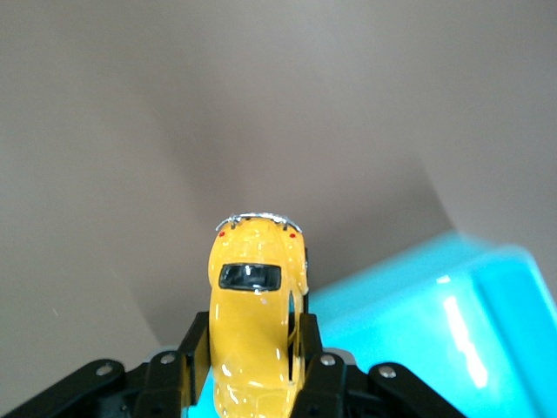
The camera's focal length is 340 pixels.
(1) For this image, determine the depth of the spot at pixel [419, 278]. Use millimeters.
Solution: 250mm
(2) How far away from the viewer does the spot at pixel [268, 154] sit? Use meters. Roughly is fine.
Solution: 0.33m
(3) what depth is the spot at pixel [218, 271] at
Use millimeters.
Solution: 144mm
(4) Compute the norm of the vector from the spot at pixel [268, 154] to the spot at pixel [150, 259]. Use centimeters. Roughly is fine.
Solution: 17cm
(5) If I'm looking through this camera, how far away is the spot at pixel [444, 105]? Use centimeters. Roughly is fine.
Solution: 30cm
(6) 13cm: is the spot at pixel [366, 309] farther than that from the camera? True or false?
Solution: True
